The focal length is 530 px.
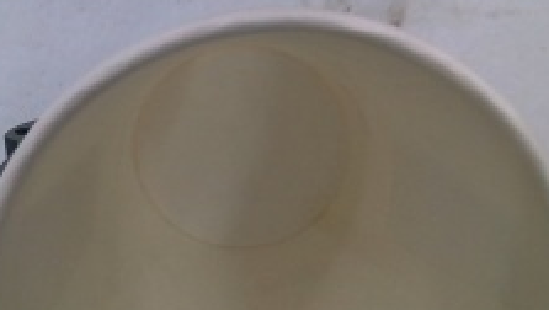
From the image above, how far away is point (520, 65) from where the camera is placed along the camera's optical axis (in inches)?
6.64

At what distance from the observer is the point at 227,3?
156 millimetres

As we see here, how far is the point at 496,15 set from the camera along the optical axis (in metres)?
0.167

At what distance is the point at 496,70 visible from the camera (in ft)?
0.551

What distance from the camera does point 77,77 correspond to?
0.151 m

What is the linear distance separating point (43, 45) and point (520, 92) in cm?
14.2

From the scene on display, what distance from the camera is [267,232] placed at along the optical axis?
0.439 feet

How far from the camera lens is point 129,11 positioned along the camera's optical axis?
0.500ft

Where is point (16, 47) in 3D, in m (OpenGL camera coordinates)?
(-0.077, 0.032, -0.148)

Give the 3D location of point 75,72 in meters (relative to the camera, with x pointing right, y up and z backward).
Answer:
(-0.059, 0.025, -0.151)

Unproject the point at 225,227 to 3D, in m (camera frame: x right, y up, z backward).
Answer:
(-0.013, -0.018, -0.133)

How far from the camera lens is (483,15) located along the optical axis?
166 mm

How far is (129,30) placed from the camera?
153 millimetres
